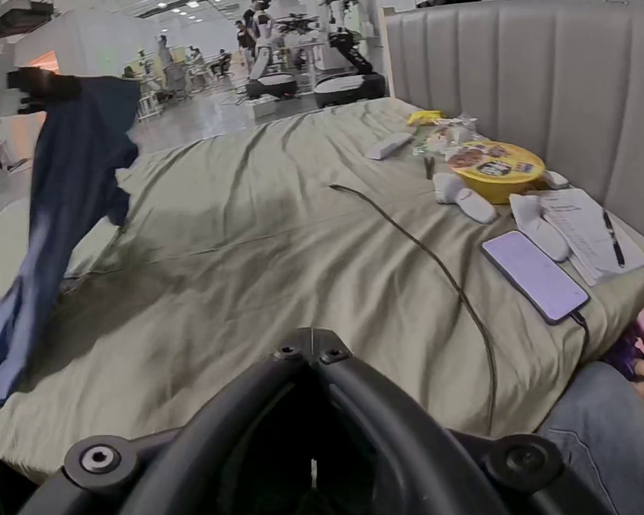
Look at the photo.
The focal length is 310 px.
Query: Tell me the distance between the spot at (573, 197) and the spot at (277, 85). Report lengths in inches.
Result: Straight line: 153.5 in.
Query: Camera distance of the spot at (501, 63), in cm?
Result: Approximately 51.3 cm.
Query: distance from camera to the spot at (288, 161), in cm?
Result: Close to 74.1 cm.
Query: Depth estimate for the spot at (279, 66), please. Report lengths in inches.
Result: Somewhere near 151.8 in.
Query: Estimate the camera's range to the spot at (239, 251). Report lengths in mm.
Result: Approximately 487 mm.
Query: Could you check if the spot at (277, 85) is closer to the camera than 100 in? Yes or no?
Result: No.
